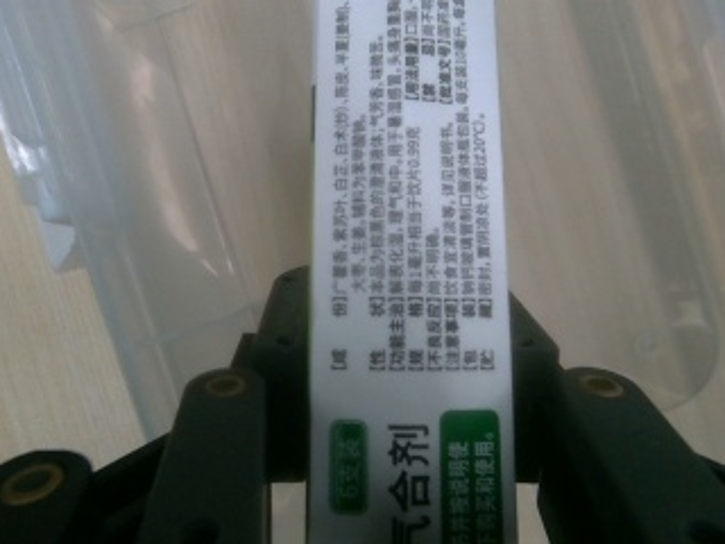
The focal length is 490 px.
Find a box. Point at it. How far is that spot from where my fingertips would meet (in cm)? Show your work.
Where the fingertips would meet: pixel (375, 300), depth ≈ 11.2 cm
Box: pixel (406, 227), depth ≈ 7.5 cm
Forward = object depth - fingertip depth = 7.5 - 11.2 = -3.7 cm
Right of the fingertips ≈ 0.2 cm
Down from the fingertips ≈ -1.3 cm
Distance = √(forward² + right² + down²) = √((-3.7)² + 0.2² + (-1.3)²) = 3.9 cm
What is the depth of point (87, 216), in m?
0.20
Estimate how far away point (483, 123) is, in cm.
7.7
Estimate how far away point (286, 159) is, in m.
0.20
